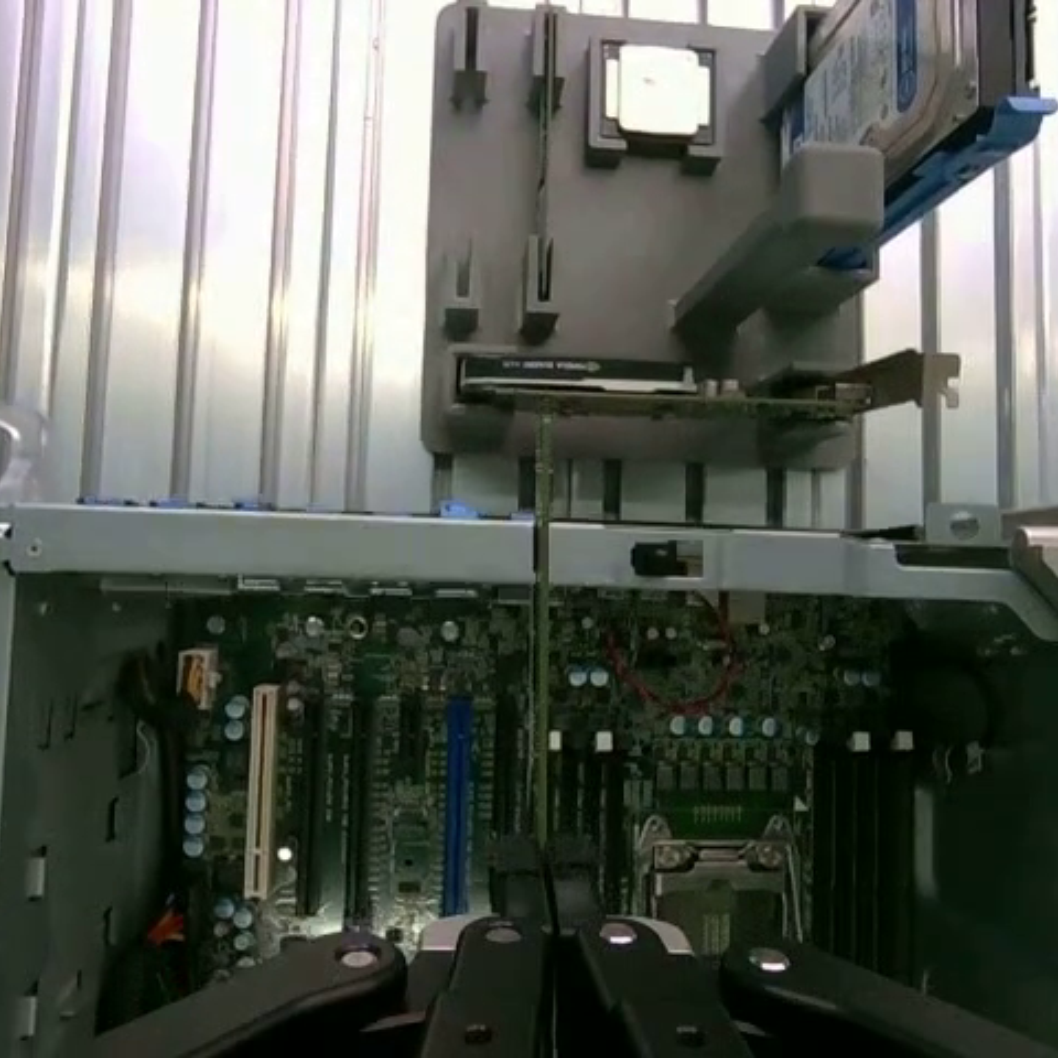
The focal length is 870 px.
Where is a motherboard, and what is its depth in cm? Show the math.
Location: (371, 739)
Opposite edges: (183, 786), (813, 775)
Size in pixels = √((813 − 183)² + (786 − 775)²) = 630 px
Real size ≈ 27.4 cm
Depth = focal length × real size ÷ size in pixels = 870 × 27.4 ÷ 630 = 37.8 cm
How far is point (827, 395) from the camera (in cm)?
34.5
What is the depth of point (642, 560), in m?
0.237
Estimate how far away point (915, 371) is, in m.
0.301
